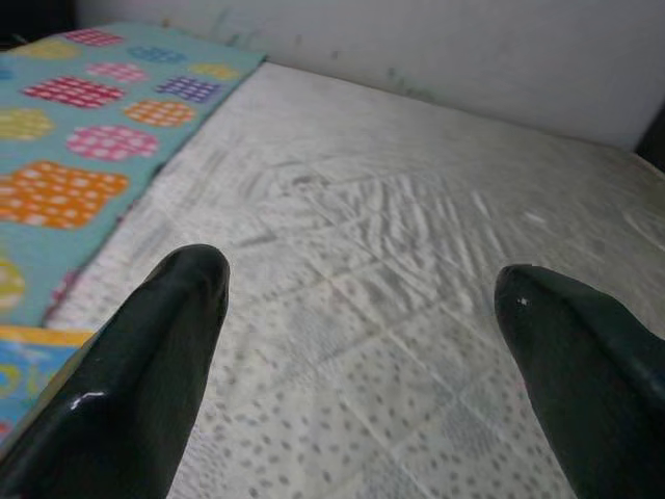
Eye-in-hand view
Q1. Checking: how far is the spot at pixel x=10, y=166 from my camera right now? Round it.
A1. ~53 cm

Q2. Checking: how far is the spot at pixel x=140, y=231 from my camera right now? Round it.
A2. ~50 cm

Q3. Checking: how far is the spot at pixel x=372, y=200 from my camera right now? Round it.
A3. ~69 cm

